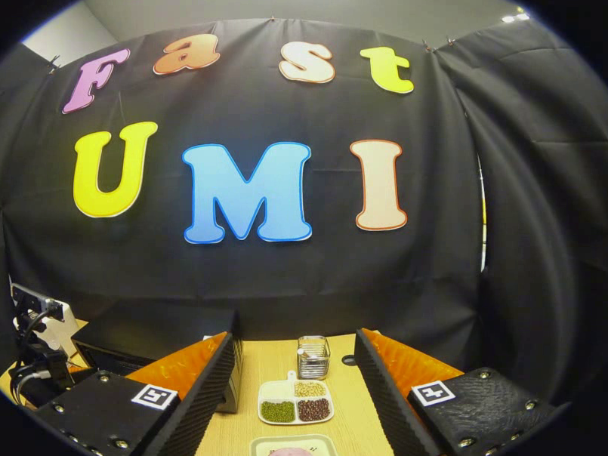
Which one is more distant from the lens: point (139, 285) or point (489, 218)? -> point (489, 218)
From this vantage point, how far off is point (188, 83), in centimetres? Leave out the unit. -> 56.9
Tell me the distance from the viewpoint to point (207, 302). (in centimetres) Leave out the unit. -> 62.6
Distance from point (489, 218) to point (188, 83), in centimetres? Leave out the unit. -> 114.8
